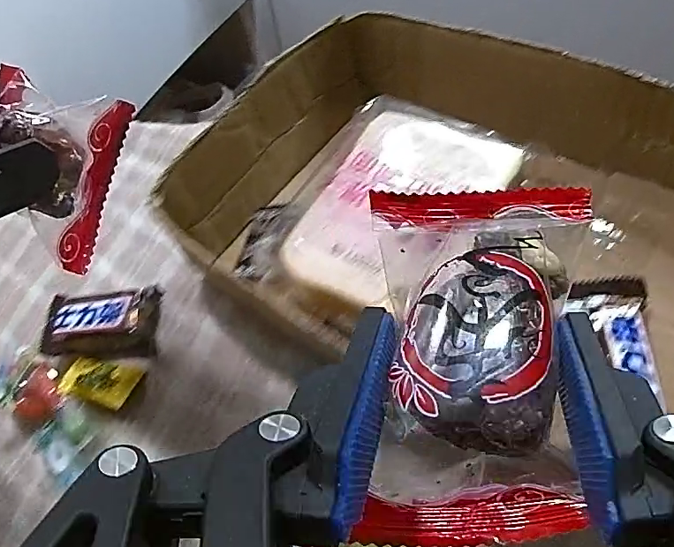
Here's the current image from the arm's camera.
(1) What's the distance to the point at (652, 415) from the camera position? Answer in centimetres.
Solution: 7.8 centimetres
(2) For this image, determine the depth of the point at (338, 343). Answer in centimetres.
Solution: 17.8 centimetres
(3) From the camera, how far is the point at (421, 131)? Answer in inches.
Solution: 9.8 inches
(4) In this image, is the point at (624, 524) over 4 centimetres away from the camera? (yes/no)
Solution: yes
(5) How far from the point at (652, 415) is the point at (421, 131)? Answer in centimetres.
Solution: 19.5 centimetres
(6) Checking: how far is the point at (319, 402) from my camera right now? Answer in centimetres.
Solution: 9.3 centimetres
